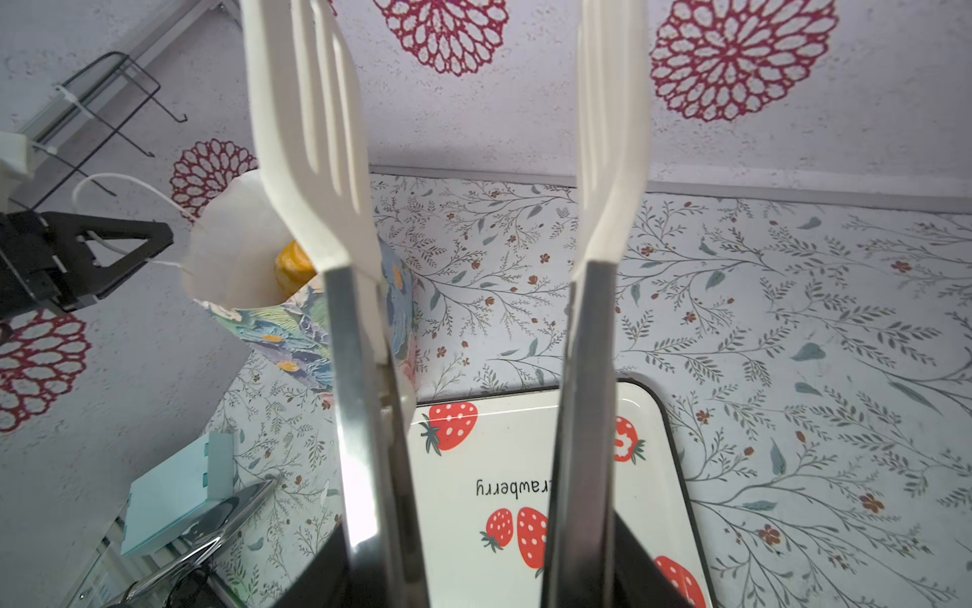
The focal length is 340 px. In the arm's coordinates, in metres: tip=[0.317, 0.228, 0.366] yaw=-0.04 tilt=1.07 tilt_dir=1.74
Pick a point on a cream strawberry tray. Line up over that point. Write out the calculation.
Cream strawberry tray: pixel (657, 474)
Going straight down, the gripper lands at: (589, 516)
Offset right in the image: about 0.077 m
Offset up in the image: about 0.035 m
Image right, in the arm's axes = (cos(yaw), sin(yaw)) = (cos(-0.04), sin(-0.04)) = (0.999, -0.040)
Image up, in the arm's axes = (-sin(yaw), cos(yaw)) = (0.040, 0.999)
Move = offset right * image right + offset up * image up = 0.077 * (0.999, -0.040) + 0.035 * (0.040, 0.999) = (0.078, 0.032) m
New position = tip + move = (0.317, 0.228) + (0.078, 0.032) = (0.395, 0.260) m
Distance to move = sqrt(0.078^2 + 0.032^2) = 0.084 m
Already lined up (within 0.02 m)? 0.084 >= 0.02, so no
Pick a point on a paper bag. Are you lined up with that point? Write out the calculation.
Paper bag: pixel (237, 252)
Going straight down, the gripper lands at: (589, 516)
Offset right in the image: about -0.350 m
Offset up in the image: about 0.255 m
Image right, in the arm's axes = (cos(yaw), sin(yaw)) = (cos(-0.04), sin(-0.04)) = (0.999, -0.040)
Image up, in the arm's axes = (-sin(yaw), cos(yaw)) = (0.040, 0.999)
Move = offset right * image right + offset up * image up = -0.350 * (0.999, -0.040) + 0.255 * (0.040, 0.999) = (-0.339, 0.269) m
New position = tip + move = (0.317, 0.228) + (-0.339, 0.269) = (-0.022, 0.497) m
Distance to move = sqrt((-0.339)^2 + 0.269^2) = 0.433 m
Lined up (within 0.02 m)? 0.433 >= 0.02, so no
